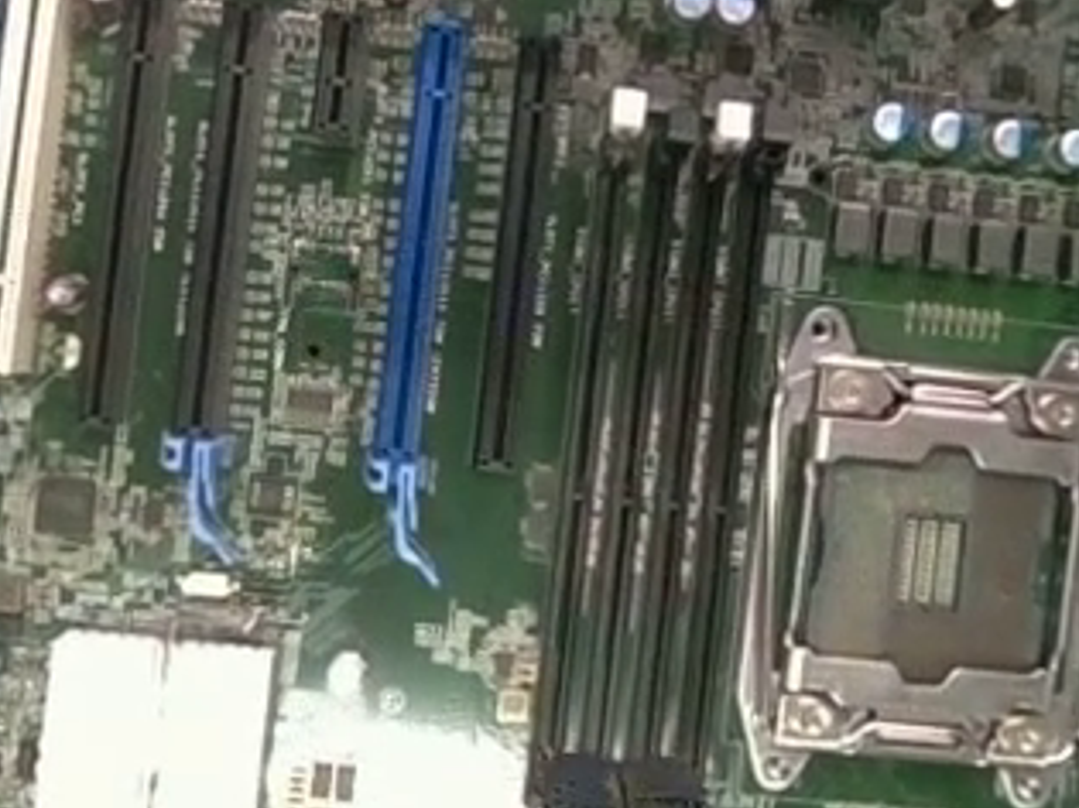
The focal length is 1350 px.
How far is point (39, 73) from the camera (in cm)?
26.8
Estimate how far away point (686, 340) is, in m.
0.285
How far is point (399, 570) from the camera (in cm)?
28.3
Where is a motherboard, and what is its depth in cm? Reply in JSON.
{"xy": [731, 316], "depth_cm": 28.6}
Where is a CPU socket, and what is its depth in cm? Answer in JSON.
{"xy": [929, 552], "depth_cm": 28.9}
